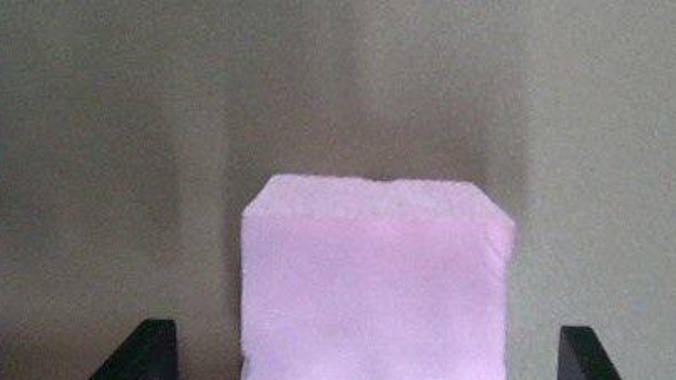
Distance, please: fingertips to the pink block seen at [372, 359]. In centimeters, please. 3.2 centimeters
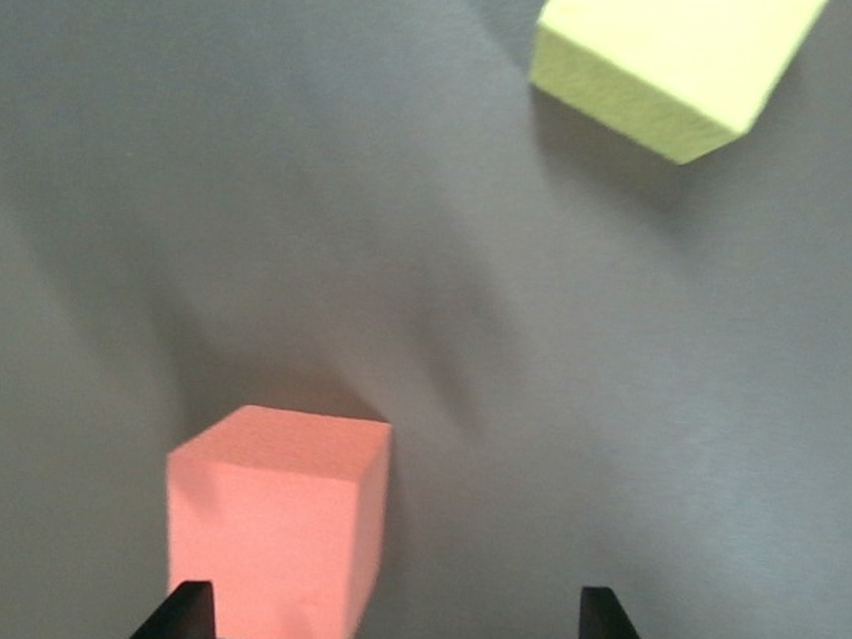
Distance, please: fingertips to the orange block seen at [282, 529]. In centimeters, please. 4.8 centimeters
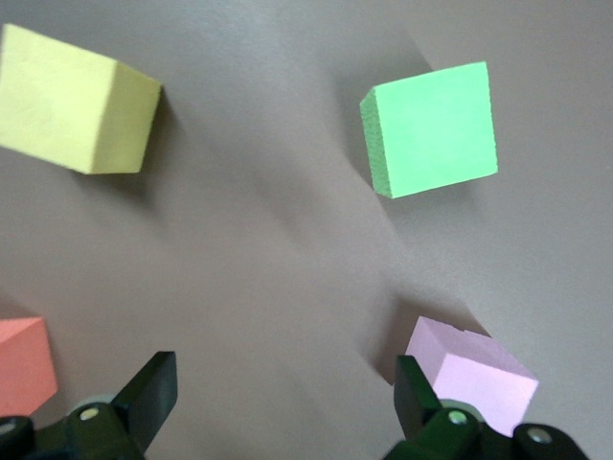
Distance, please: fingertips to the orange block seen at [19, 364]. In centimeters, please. 21.8 centimeters
